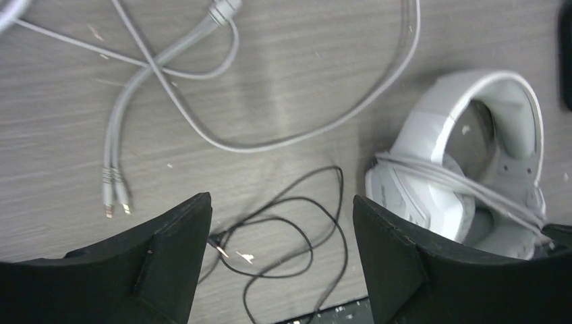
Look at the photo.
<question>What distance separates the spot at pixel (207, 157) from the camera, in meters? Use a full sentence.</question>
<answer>The spot at pixel (207, 157) has a depth from the camera of 0.272 meters.</answer>
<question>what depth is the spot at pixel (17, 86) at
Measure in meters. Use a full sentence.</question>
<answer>The spot at pixel (17, 86) lies at roughly 0.223 meters from the camera.</answer>
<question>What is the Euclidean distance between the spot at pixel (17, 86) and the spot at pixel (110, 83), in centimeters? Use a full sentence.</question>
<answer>The spot at pixel (17, 86) and the spot at pixel (110, 83) sit about 6.6 centimeters from each other.</answer>
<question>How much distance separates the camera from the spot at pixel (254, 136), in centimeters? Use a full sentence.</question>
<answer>From the lens, the spot at pixel (254, 136) is about 27.6 centimeters away.</answer>
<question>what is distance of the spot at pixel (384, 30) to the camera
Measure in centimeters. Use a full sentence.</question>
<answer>The z-distance from the camera to the spot at pixel (384, 30) is 27.1 centimeters.</answer>
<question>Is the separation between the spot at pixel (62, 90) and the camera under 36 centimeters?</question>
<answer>Yes</answer>
